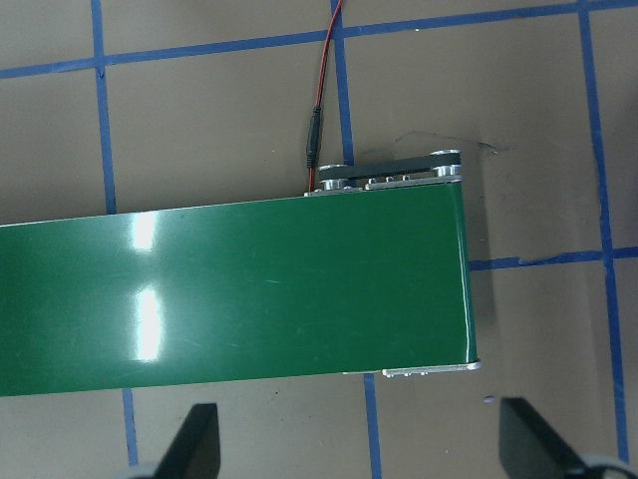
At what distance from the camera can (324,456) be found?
1.501 feet

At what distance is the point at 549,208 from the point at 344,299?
0.224 m

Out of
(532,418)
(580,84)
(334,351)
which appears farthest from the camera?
(580,84)

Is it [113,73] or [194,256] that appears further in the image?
[113,73]

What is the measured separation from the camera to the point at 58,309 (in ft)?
1.313

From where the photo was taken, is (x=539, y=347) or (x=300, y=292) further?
(x=539, y=347)

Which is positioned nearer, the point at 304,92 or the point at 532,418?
the point at 532,418

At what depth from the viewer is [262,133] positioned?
0.458 m

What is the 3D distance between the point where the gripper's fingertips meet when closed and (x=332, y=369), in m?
0.233

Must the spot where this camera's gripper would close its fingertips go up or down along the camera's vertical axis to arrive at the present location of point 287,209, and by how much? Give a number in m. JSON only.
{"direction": "up", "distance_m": 0.083}

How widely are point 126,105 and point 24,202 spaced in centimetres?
14.3

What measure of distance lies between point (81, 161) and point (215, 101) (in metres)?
0.151

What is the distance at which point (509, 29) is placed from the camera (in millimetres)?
446

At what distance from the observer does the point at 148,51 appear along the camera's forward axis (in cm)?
46.4

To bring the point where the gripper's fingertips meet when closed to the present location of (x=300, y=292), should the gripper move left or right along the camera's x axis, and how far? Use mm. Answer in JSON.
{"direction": "left", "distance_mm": 32}

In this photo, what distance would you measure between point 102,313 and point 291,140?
0.772 ft

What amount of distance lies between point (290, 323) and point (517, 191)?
0.253 metres

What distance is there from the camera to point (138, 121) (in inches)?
18.29

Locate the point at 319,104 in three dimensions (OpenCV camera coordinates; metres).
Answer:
(-0.005, -0.130, 0.453)

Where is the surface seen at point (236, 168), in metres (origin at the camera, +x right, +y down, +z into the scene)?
(-0.088, -0.068, 0.460)

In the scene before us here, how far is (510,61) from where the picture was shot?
0.446m

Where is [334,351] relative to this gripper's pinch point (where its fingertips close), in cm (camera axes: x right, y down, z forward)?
(-0.3, 3.7, 22.8)

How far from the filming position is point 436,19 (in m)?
0.449

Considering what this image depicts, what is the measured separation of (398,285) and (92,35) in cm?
39.5

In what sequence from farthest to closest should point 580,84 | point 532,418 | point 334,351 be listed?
point 580,84 → point 334,351 → point 532,418

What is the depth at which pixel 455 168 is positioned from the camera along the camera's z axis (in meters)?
0.383

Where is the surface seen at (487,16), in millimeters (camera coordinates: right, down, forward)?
(159, -214, 447)
